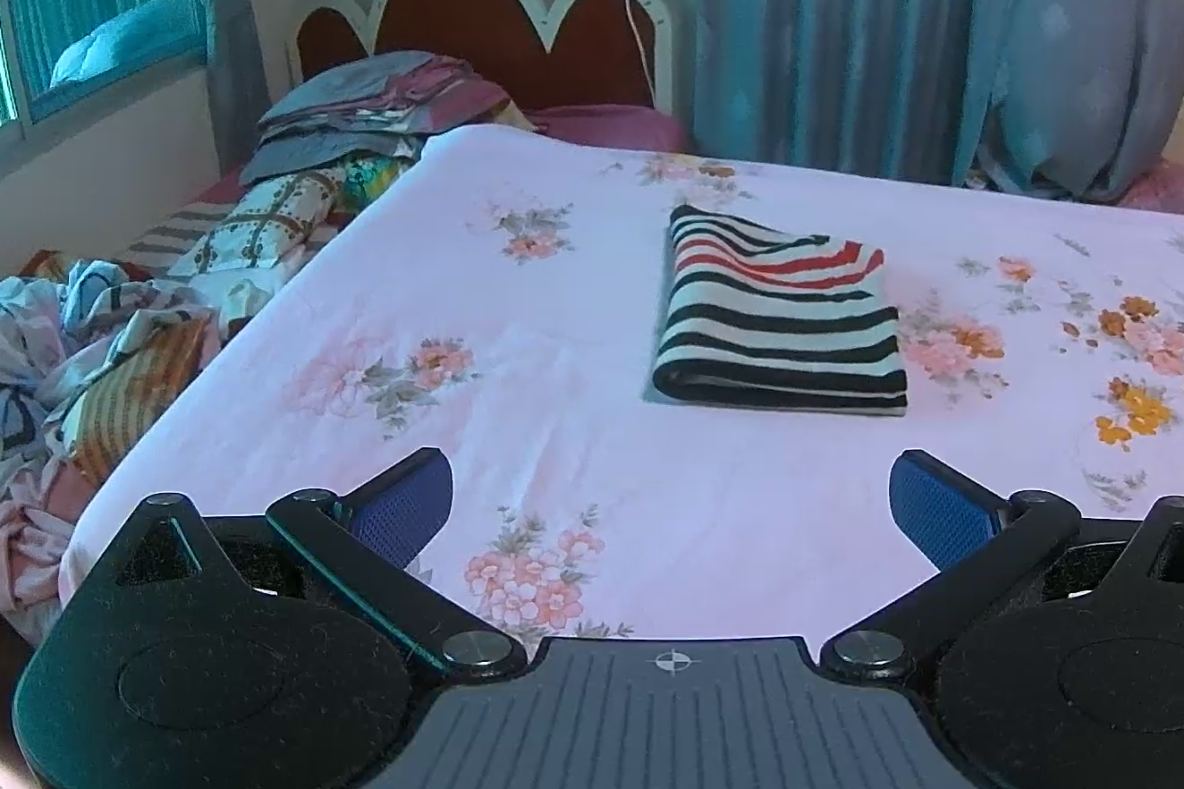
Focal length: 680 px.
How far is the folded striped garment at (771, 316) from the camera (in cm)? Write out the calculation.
Physical size ≈ 22.0 cm
Edges: (660, 302), (897, 334)
Size in the image = √((897 - 660)² + (334 - 302)²) = 239 px
Depth = focal length · physical size / size in the image = 680 · 22.0 / 239 = 62.6 cm
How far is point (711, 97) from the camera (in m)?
1.98
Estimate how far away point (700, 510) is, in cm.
46.5
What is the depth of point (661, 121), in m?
1.99
